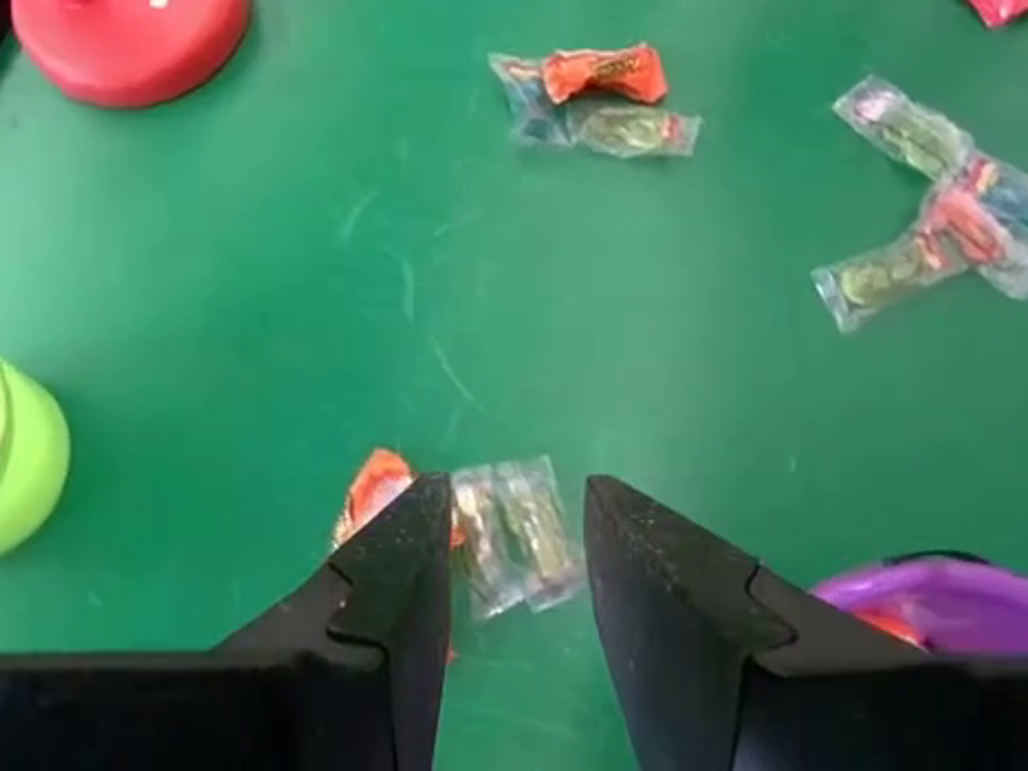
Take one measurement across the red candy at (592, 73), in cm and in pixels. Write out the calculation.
Real size ≈ 7.5 cm
Opposite edges: (542, 73), (663, 73)
Apparent size = 663 - 542 = 121 px
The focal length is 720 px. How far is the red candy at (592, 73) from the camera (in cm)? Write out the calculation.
Distance from the camera = focal length * real size / apparent size = 720 * 7.5 / 121 = 44.6 cm
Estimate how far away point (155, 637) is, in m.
0.367
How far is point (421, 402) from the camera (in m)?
0.391
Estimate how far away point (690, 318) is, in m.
0.396
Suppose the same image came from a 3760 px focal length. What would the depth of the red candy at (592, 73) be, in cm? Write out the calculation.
Distance from the camera = focal length * real size / apparent size = 3760 * 7.5 / 121 = 233.1 cm
